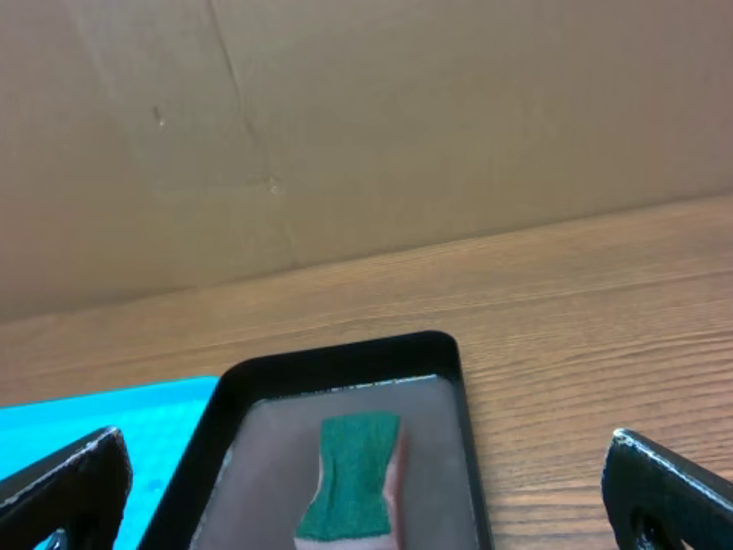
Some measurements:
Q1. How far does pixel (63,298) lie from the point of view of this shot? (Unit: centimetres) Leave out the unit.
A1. 71.3

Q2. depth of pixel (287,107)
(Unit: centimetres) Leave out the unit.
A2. 55.7

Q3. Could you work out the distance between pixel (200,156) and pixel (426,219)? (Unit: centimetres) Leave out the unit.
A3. 28.3

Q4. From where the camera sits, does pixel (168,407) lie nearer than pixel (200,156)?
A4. Yes.

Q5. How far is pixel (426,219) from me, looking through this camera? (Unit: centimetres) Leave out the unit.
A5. 61.6

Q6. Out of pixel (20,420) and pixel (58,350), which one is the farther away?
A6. pixel (58,350)

